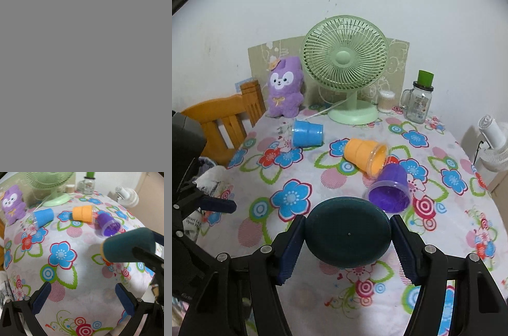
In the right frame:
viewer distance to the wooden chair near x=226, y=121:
59 centimetres
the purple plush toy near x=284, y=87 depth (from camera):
46 centimetres
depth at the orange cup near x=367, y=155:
30 centimetres
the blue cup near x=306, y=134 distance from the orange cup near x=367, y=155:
16 centimetres
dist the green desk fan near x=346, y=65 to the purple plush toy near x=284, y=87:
25 centimetres
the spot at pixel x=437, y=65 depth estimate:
45 centimetres
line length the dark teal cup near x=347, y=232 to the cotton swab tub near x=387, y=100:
53 centimetres
